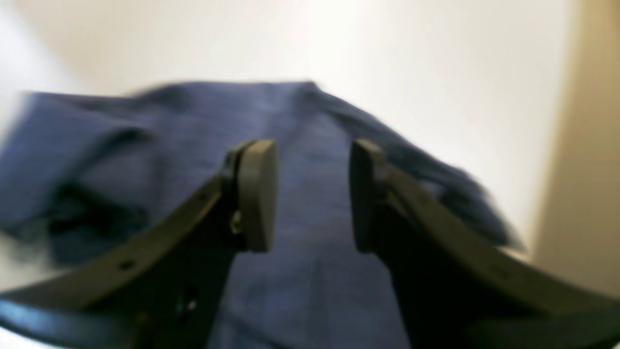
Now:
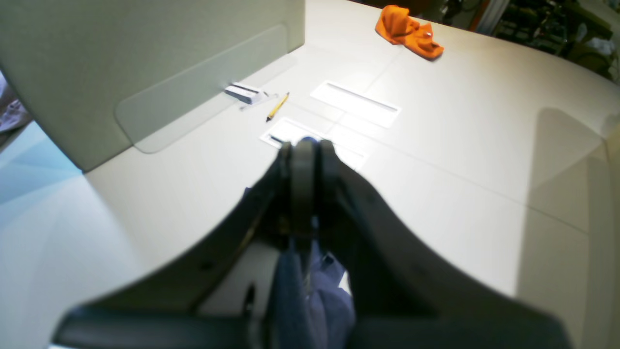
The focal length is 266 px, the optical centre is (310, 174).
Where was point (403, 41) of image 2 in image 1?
out of view
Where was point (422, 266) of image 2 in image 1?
on the gripper
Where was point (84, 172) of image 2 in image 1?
out of view
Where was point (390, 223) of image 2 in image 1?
on the gripper
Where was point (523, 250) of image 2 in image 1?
[571, 18]
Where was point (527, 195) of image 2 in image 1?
out of view
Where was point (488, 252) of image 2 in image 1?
[529, 21]
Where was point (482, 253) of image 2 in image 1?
[521, 22]
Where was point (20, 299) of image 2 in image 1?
out of view
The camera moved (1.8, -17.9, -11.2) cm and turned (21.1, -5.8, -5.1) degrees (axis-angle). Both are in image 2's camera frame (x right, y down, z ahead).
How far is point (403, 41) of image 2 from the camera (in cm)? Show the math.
Same point in image 1: out of view, so can't triangulate
Depth ≈ 91.8 cm
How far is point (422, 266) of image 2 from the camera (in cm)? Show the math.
Same point in image 1: it moves with the camera, so can't triangulate
Depth ≈ 5.7 cm
